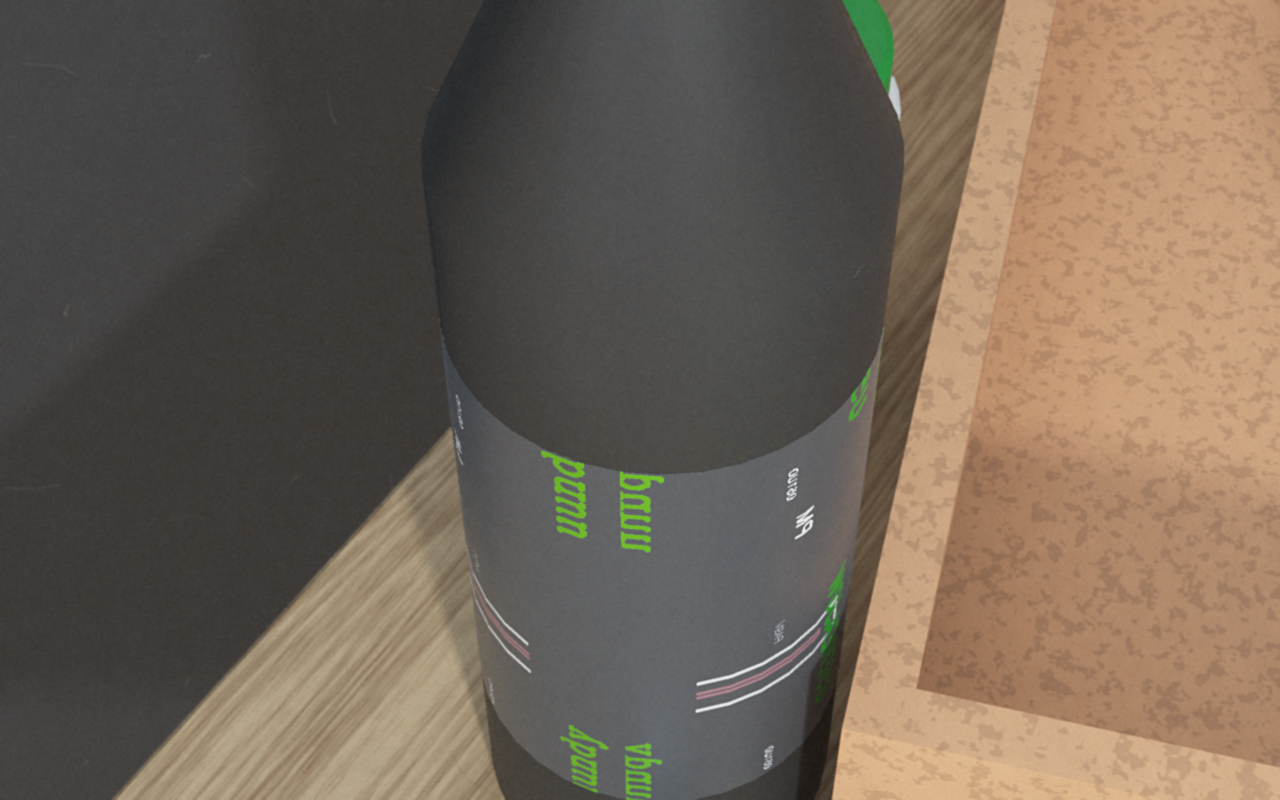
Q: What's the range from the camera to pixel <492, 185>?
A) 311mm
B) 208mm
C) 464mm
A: A
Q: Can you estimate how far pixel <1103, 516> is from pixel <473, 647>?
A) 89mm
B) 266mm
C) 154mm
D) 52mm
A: C
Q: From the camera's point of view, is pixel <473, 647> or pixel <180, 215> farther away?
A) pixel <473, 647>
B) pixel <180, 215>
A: B
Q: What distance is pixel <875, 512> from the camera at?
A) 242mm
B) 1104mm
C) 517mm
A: C
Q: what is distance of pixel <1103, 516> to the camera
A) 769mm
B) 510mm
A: B
